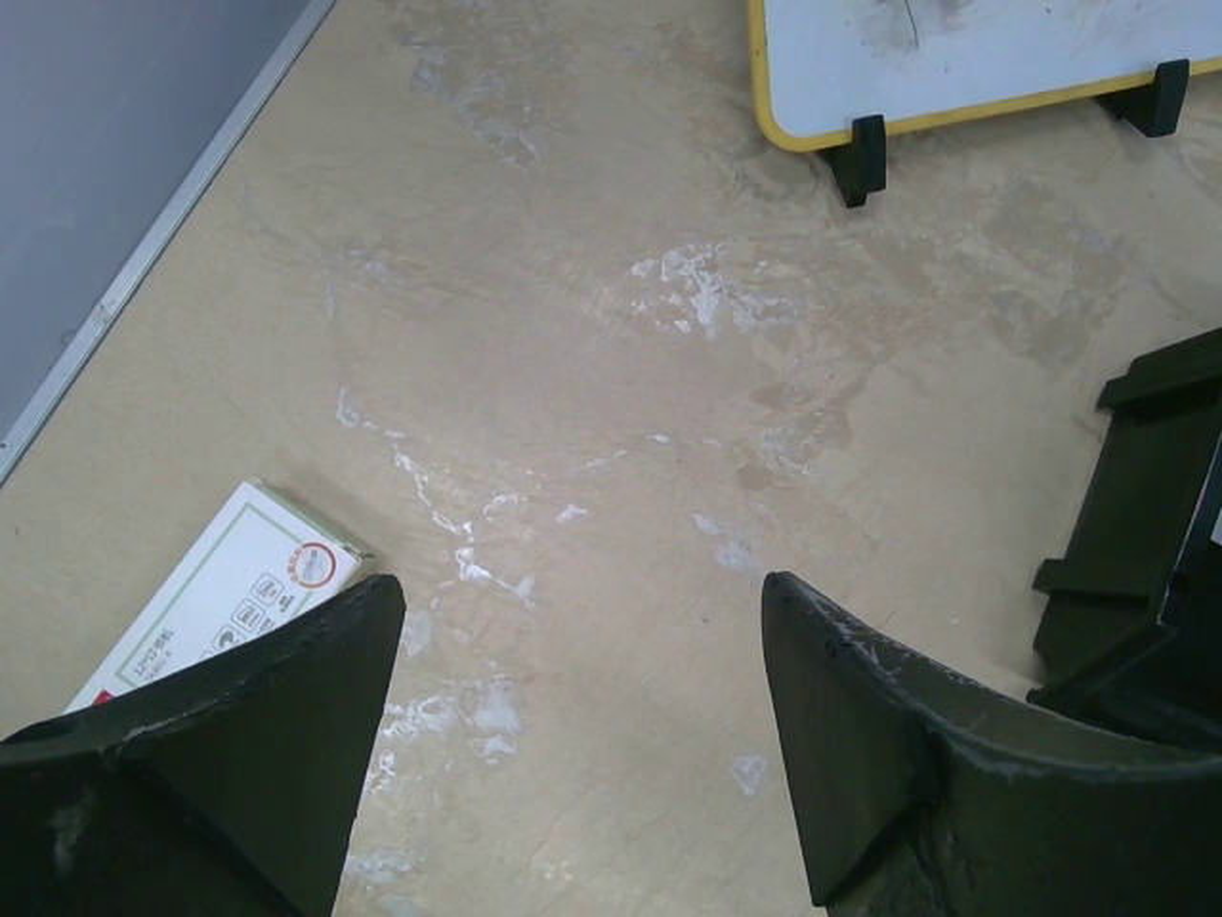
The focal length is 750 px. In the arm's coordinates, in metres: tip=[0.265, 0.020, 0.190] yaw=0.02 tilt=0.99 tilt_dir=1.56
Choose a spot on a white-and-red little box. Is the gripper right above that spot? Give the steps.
White-and-red little box: pixel (214, 602)
Where the gripper would land: (579, 588)
Offset right in the image ≈ -0.138 m
Offset up in the image ≈ -0.006 m
Image right, in the arm's axes = (cos(yaw), sin(yaw)) = (cos(0.02), sin(0.02)) = (1.000, 0.020)
Image up, in the arm's axes = (-sin(yaw), cos(yaw)) = (-0.020, 1.000)
Move = offset right × image right + offset up × image up = -0.138 × (1.000, 0.020) + (-0.006) × (-0.020, 1.000) = (-0.138, -0.009) m
New position = tip + move = (0.265, 0.020) + (-0.138, -0.009) = (0.127, 0.011) m
Length of the move = √((-0.138)² + (-0.009)²) = 0.138 m
Lined up (within 0.02 m)? 0.138 ≥ 0.02, so no
